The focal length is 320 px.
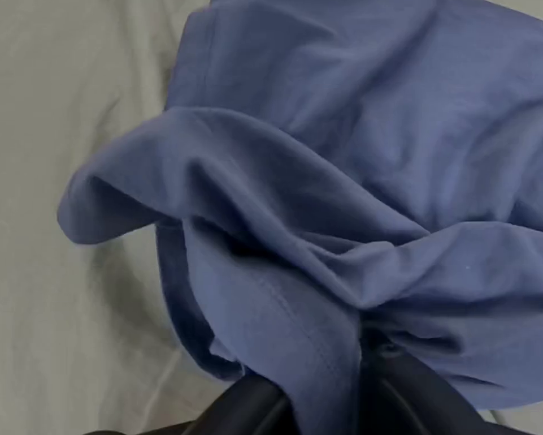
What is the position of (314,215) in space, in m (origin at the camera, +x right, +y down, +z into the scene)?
(0.016, -0.001, 0.119)

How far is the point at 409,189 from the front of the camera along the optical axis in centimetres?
12.7

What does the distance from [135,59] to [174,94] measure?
4.9 cm

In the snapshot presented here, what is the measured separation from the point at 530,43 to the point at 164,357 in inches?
11.78

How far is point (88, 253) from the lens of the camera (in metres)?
0.123

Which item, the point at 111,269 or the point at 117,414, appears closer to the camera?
the point at 117,414

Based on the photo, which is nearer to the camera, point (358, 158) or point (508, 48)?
point (358, 158)

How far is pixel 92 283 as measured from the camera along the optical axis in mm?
119

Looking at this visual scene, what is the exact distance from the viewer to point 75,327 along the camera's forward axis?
112mm

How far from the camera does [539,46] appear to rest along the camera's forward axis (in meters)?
0.160

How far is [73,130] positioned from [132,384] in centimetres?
12.2

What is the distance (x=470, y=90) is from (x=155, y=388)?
207mm

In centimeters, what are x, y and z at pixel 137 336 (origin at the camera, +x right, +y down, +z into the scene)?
(-5.3, 4.5, 11.3)

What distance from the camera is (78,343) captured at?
0.110m

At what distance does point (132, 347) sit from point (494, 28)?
0.286 metres

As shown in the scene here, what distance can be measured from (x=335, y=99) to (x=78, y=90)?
143mm

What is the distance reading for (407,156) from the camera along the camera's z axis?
131mm

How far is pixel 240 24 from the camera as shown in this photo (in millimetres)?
149

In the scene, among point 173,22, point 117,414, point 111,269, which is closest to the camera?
point 117,414

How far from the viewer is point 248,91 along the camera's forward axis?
140 mm

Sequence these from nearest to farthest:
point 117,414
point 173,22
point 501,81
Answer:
1. point 117,414
2. point 501,81
3. point 173,22

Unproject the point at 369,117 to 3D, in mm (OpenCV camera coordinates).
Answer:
(45, -47, 139)

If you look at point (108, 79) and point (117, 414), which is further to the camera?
point (108, 79)
